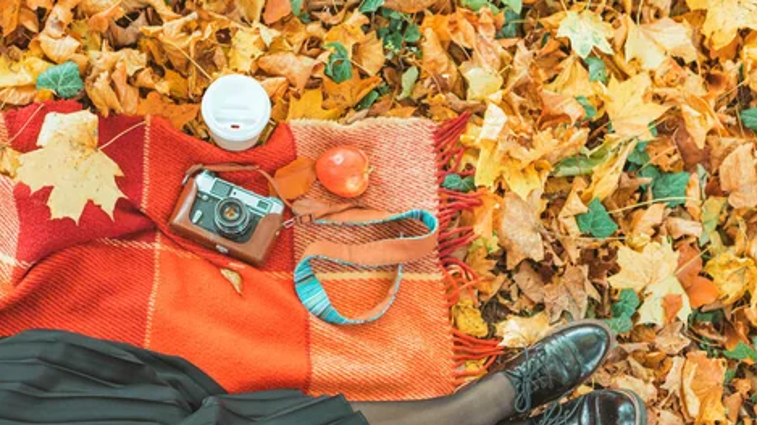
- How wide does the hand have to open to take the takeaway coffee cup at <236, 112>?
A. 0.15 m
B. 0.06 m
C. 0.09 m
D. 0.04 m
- C
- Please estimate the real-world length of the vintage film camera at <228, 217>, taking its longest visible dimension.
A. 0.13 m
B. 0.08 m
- A
